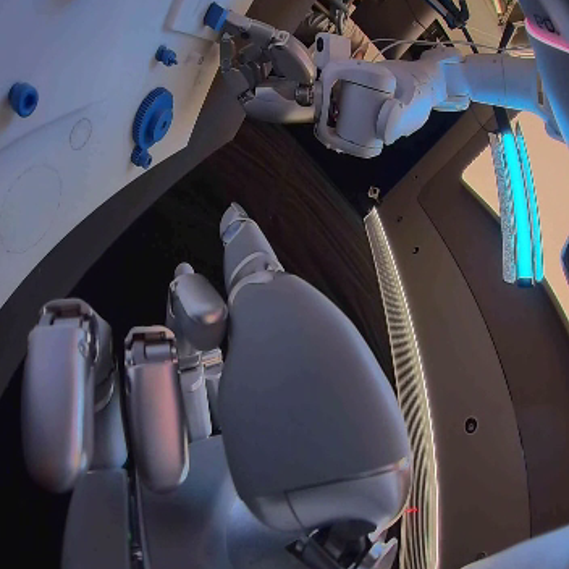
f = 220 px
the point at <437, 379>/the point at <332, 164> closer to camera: point at <437, 379>
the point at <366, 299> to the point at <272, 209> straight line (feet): 3
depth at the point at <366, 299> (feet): 6
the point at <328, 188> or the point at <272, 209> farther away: point at <328, 188>
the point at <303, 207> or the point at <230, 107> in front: point at <230, 107>
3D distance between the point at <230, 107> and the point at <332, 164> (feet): 7
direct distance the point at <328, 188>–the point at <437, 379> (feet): 6
